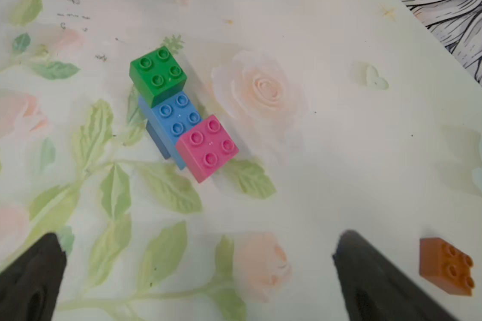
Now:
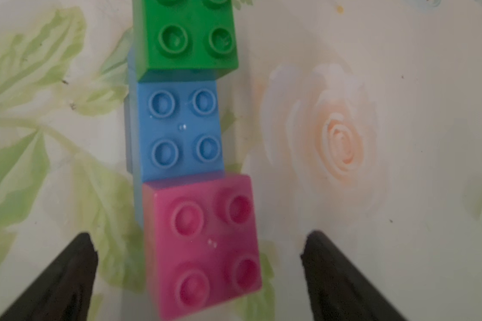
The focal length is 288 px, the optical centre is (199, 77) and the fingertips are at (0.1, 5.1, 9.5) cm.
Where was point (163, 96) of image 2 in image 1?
[164, 107]
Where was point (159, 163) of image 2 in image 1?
[176, 133]
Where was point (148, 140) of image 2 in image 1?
[167, 128]
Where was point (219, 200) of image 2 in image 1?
[205, 126]
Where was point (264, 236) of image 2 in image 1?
[248, 153]
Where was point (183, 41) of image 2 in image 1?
[160, 79]
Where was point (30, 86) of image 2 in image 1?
[100, 146]
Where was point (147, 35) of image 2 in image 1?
[146, 84]
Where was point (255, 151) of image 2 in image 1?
[223, 116]
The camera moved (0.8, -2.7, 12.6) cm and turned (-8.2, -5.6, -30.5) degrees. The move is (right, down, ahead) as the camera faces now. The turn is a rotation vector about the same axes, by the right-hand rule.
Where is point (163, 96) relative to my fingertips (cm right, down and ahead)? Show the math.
Match in image 1: (164, 107)
Lens distortion: small
Corrected for the turn = (164, 107) rotated by (8.2, 5.6, 30.5) degrees = (192, 53)
Parallax in y = 53 − 96 = -43 px
Pixels from centre = 53 − 77 = -24 px
Depth = (focal length × move down − pixels from centre × move ahead) / parallax = (288 × (-2.7) − (-24) × 12.6) / (-43) = (-777.6 − (-302.4)) / (-43) = -475.2 / (-43) = 11.1 cm
Right of the camera = (x − centre x) × depth / focal length = (163 − 199) × 11.1 / 288 = -1.4 cm
Down from the camera = (y − centre y) × depth / focal length = (96 − 77) × 11.1 / 288 = 0.7 cm
From the fingertips = (right, down, depth) − fingertips = (-1.4, 0.7, 11.1) − (0.1, 5.1, 9.5) = (-1.5, -4.4, 1.6) cm
Between the fingers? no
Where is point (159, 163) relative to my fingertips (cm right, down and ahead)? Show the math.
Match in image 1: (176, 133)
Lens distortion: small
Corrected for the turn = (176, 133) rotated by (8.2, 5.6, 30.5) degrees = (189, 81)
Parallax in y = 81 − 163 = -82 px
Pixels from centre = 81 − 77 = 4 px
Depth = (focal length × move down − pixels from centre × move ahead) / parallax = (288 × (-2.7) − 4 × 12.6) / (-82) = (-777.6 − 50.4) / (-82) = -828 / (-82) = 10.1 cm
Right of the camera ≈ -1.4 cm
Down from the camera ≈ 2.8 cm
From the fingertips = (right, down, depth) − fingertips = (-1.4, 2.8, 10.1) − (0.1, 5.1, 9.5) = (-1.5, -2.3, 0.6) cm
Between the fingers? no
